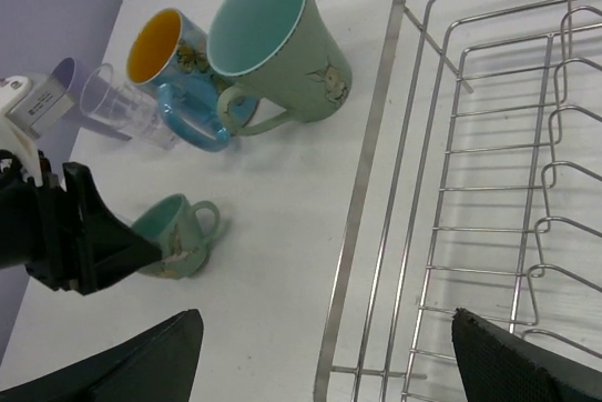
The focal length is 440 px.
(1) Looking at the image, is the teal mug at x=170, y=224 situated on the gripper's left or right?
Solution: left
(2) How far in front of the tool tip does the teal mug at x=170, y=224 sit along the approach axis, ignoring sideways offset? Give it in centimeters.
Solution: about 21.0cm
